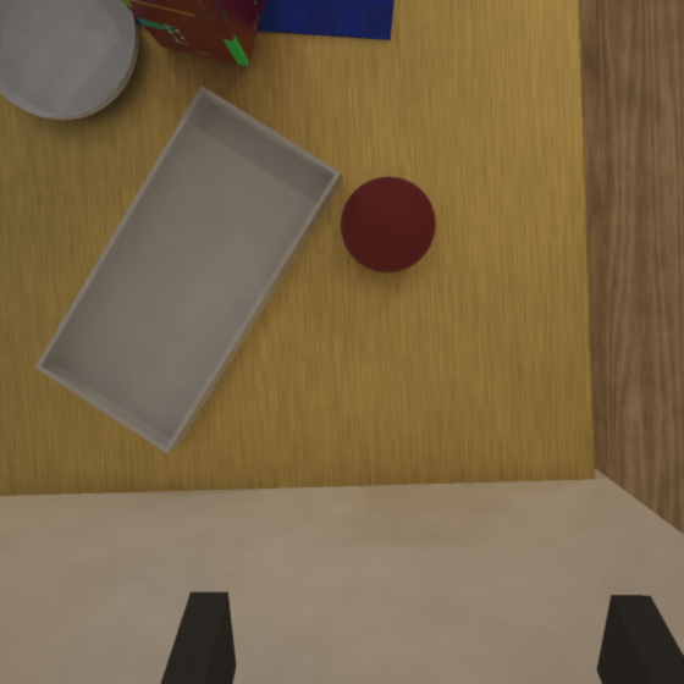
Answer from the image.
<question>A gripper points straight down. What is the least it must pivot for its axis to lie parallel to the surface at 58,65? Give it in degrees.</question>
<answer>90 deg.</answer>
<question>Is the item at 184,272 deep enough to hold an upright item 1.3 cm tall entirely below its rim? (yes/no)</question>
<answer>Yes.</answer>
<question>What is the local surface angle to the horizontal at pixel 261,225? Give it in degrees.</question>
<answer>0 deg.</answer>
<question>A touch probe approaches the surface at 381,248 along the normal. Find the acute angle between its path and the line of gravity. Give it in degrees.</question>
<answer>36 deg.</answer>
